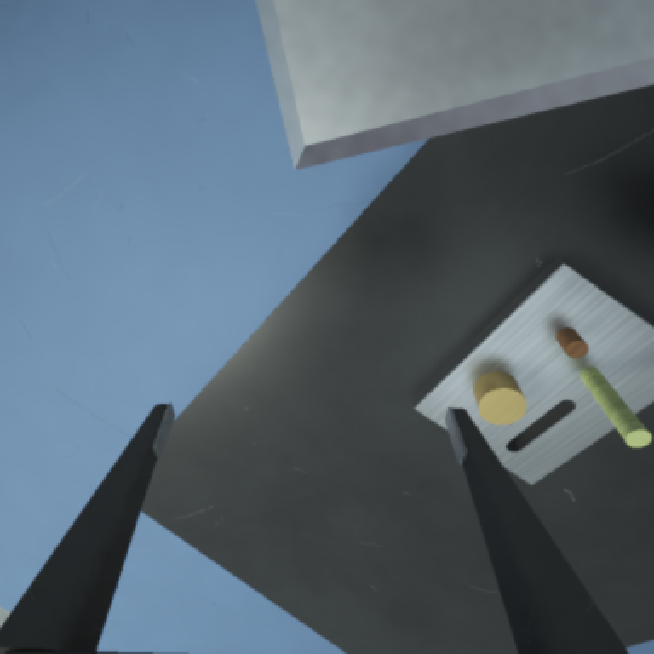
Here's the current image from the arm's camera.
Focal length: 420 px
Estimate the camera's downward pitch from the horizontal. 62°.
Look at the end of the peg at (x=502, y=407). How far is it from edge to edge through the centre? 21mm.
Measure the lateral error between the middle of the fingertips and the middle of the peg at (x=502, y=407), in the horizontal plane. 89mm.
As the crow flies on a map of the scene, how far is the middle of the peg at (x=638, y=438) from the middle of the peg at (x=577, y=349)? 25mm.
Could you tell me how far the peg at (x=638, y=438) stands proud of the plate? 46mm.
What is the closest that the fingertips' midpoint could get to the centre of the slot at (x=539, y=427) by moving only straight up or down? 121mm.
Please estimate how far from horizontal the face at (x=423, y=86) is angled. 0°.
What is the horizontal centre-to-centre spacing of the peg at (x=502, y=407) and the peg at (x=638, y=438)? 42mm.
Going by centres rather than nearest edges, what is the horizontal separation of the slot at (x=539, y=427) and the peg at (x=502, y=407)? 33mm.
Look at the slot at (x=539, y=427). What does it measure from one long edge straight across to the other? 8mm.
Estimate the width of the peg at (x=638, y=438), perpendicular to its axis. 8mm.
